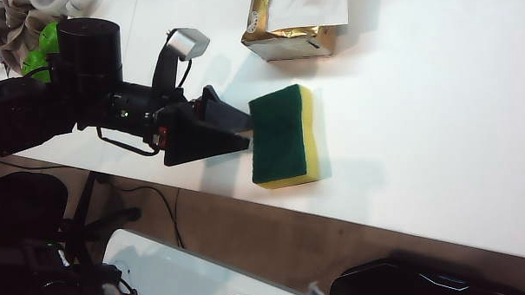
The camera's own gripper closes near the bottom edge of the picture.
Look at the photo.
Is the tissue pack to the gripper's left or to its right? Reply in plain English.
For alignment with the tissue pack, the direction of travel is right.
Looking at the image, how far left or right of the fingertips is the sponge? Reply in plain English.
The lateral shift required before the jaws line up with the sponge is 0.038 m to the right.
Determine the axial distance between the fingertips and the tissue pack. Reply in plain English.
The tissue pack lies ahead of the gripper tips, along the gripper axis, by 0.353 m.
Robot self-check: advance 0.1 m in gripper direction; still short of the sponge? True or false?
true
